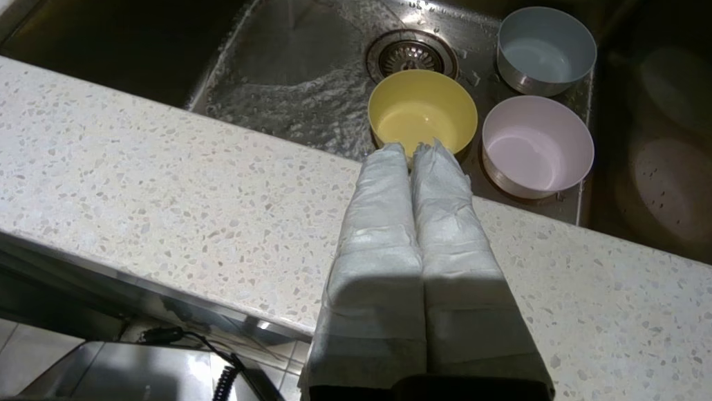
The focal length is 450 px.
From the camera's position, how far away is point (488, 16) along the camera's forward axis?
58.6 centimetres

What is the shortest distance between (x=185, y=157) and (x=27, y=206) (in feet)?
0.275

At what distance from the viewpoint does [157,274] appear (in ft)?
0.730

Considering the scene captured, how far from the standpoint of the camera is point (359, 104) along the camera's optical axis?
1.750 ft

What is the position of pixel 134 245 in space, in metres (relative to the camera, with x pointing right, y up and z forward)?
(-0.113, -0.023, 0.228)

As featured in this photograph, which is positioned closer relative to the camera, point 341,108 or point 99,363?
point 341,108

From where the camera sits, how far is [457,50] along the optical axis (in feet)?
1.863

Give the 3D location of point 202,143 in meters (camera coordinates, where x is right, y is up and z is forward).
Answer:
(-0.087, 0.032, 0.253)

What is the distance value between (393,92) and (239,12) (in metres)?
0.241

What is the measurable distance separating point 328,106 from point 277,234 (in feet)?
1.065

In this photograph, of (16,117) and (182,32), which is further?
(182,32)

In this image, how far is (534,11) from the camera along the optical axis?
537 mm

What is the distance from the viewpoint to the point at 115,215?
0.235 meters

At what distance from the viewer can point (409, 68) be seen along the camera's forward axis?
0.556m

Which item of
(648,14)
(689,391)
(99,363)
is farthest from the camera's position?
(99,363)

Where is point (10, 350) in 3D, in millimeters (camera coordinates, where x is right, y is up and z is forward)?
(-800, -347, 1040)

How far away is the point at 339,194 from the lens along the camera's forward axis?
0.794 feet

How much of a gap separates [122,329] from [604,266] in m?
0.977

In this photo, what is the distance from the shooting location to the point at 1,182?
0.241 meters

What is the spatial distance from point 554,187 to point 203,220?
1.250 feet

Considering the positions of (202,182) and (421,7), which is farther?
(421,7)

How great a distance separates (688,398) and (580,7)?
0.482 meters

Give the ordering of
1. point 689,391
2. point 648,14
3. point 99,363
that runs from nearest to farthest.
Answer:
point 689,391, point 648,14, point 99,363
